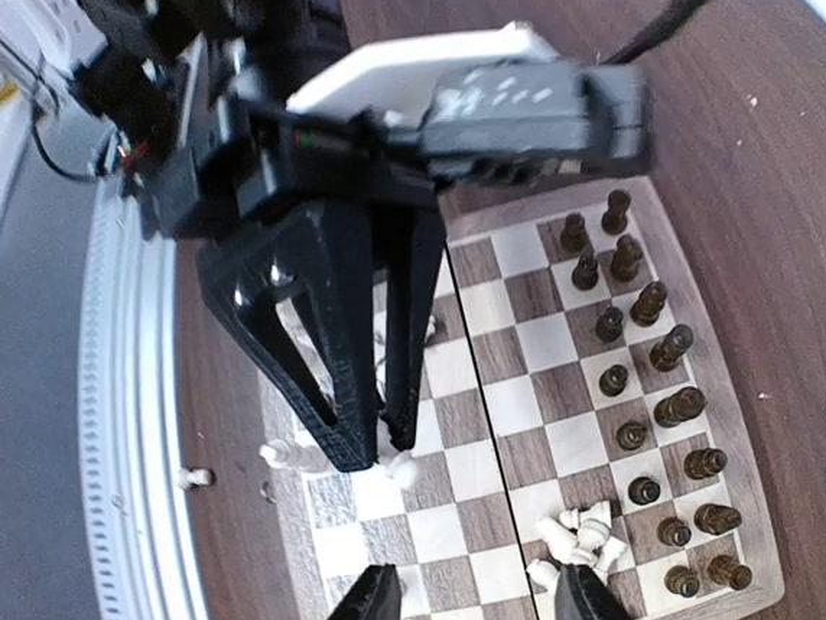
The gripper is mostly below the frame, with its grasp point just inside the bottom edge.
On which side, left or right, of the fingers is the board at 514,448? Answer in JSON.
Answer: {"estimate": "right"}
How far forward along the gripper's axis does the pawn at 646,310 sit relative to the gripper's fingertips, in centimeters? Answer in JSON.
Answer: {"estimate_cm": 17.6}
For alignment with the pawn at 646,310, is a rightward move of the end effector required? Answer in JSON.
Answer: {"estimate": true}
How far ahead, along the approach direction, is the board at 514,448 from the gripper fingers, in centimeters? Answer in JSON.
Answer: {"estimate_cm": 15.5}
